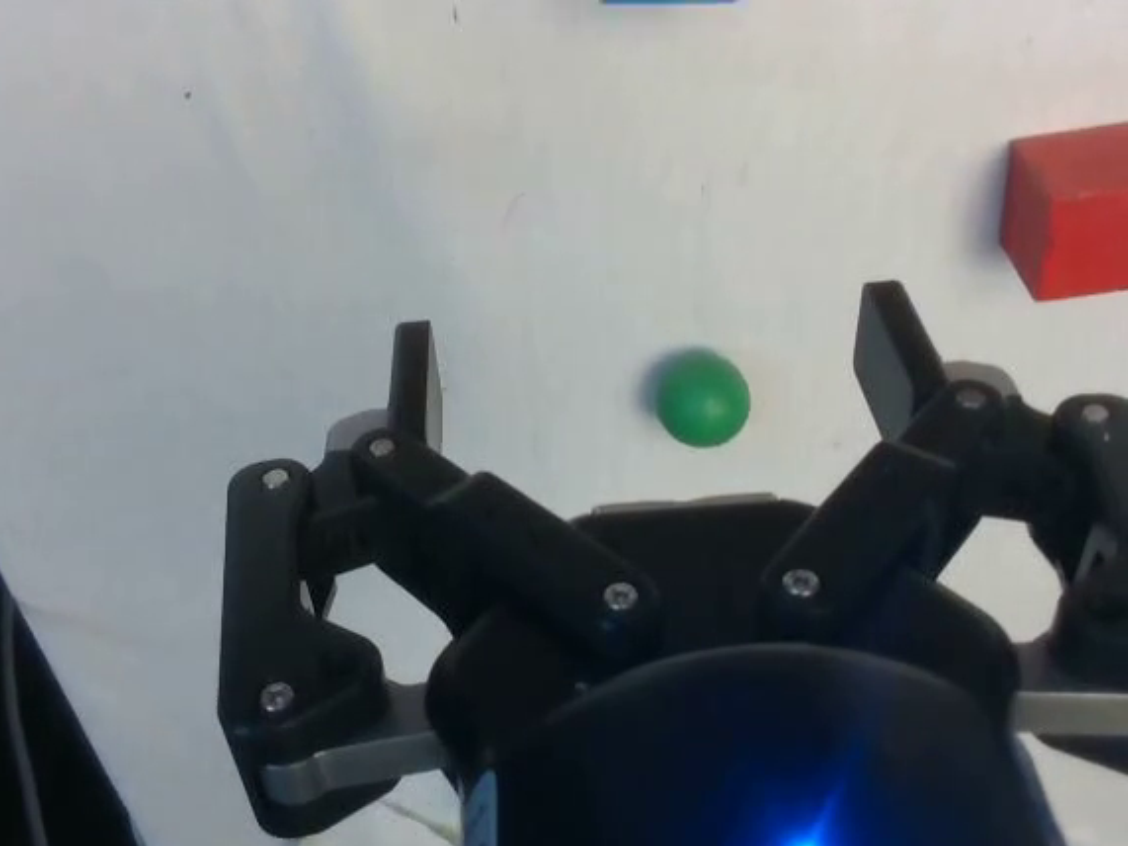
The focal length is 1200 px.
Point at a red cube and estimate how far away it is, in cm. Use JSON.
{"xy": [1063, 218], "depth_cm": 46.7}
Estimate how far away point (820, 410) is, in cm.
59.1
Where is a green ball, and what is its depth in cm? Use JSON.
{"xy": [704, 394], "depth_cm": 54.3}
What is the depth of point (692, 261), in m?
0.53
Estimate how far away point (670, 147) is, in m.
0.50
